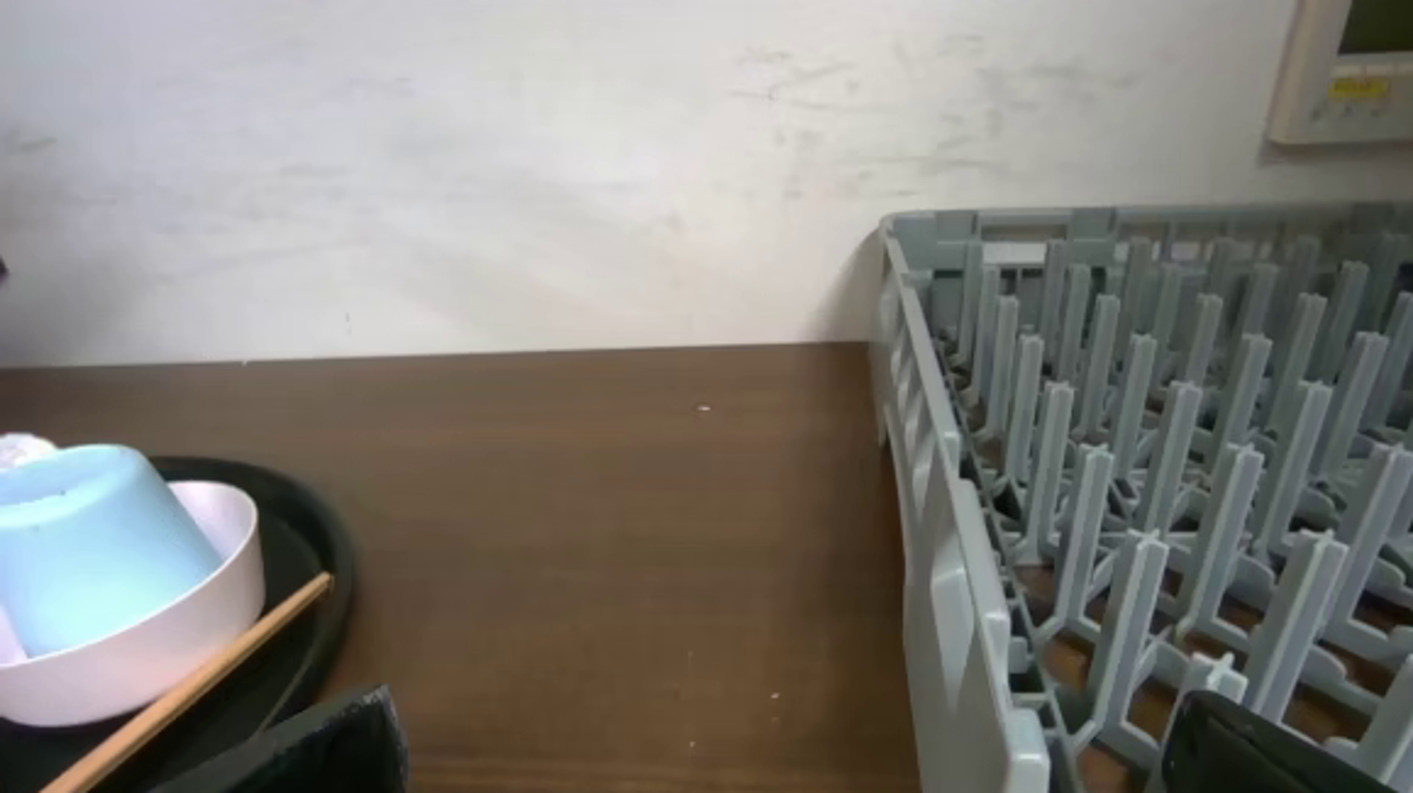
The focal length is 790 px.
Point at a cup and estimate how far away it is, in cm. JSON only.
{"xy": [106, 550], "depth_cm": 30.5}
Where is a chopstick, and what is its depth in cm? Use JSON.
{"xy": [79, 779], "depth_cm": 27.8}
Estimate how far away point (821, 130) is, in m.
0.553
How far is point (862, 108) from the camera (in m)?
0.546
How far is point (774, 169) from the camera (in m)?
0.567
